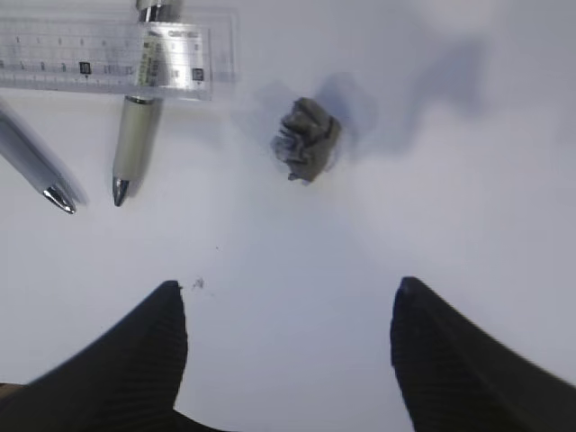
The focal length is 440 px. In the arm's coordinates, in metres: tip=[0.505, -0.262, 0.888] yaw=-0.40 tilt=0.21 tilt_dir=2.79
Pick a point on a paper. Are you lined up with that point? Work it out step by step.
Paper: pixel (308, 137)
Going straight down, the gripper lands at: (322, 175)
Offset right in the picture ≈ -0.003 m
Offset up in the picture ≈ 0.024 m
Picture right, in the arm's axes = (cos(yaw), sin(yaw)) = (cos(-0.40), sin(-0.40)) = (0.921, -0.389)
Picture up, in the arm's axes = (-sin(yaw), cos(yaw)) = (0.389, 0.921)
Move = offset right × picture right + offset up × picture up = -0.003 × (0.921, -0.389) + 0.024 × (0.389, 0.921) = (0.007, 0.023) m
Target = tip + move = (0.505, -0.262) + (0.007, 0.023) = (0.512, -0.239) m
Length of the move = √(0.007² + 0.023²) = 0.024 m
Lined up (within 0.02 m)? 0.024 ≥ 0.02, so no
